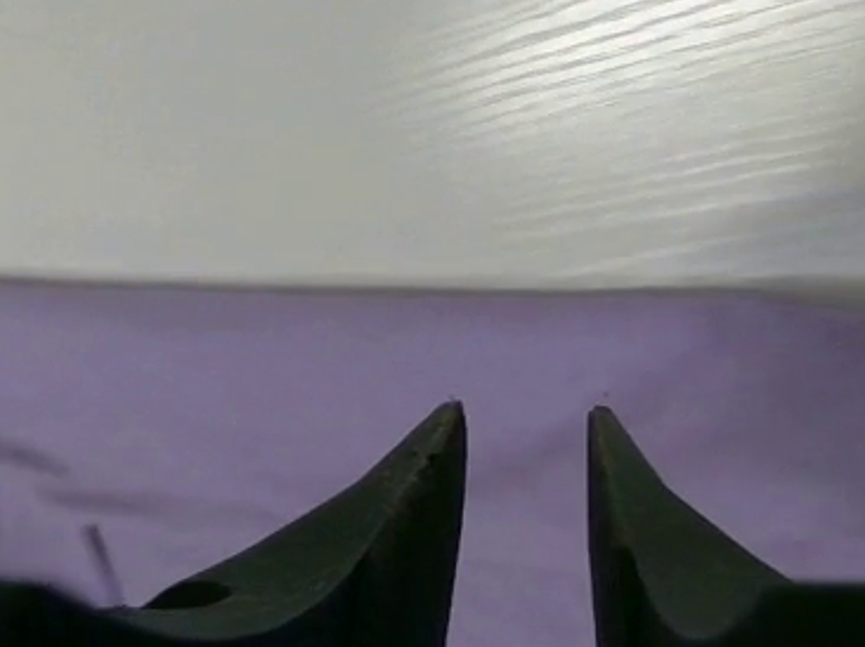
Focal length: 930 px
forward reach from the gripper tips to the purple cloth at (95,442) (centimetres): 9.0
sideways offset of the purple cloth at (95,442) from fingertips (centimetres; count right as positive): -15.8
